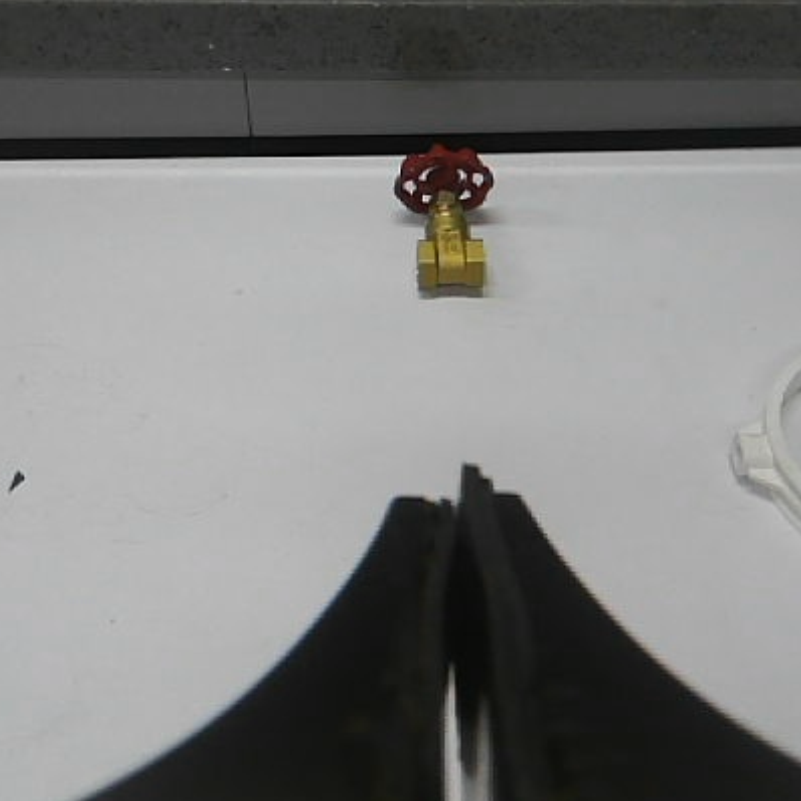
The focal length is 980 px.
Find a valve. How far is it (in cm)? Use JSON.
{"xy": [443, 182], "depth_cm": 51.5}
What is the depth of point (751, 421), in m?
0.444
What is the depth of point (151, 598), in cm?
37.1
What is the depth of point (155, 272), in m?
0.503
